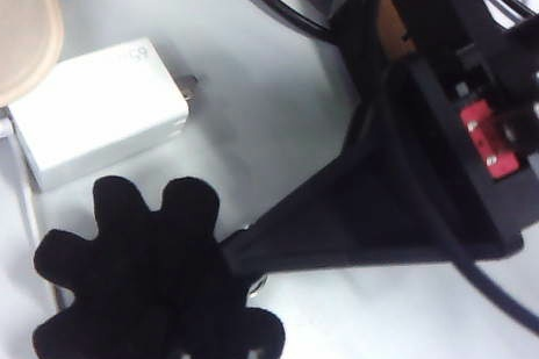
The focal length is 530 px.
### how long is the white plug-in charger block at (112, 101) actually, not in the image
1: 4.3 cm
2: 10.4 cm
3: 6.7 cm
3

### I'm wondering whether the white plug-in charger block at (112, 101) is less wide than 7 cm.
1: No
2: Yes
2

